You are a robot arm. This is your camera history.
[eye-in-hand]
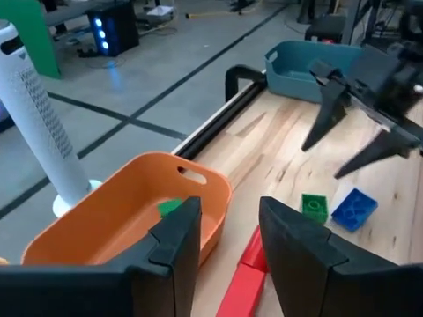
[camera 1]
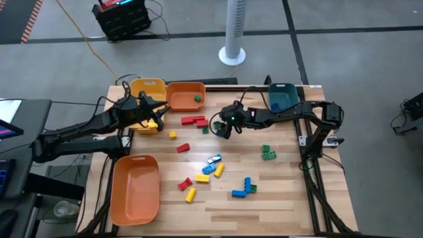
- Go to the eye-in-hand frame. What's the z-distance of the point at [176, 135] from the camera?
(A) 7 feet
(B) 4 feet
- (A) 7 feet
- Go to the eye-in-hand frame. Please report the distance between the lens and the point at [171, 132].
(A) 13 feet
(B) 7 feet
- (B) 7 feet
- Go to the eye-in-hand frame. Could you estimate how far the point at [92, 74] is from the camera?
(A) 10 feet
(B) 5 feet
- (A) 10 feet
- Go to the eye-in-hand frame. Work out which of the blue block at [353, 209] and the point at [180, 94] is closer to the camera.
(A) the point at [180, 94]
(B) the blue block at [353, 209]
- (B) the blue block at [353, 209]
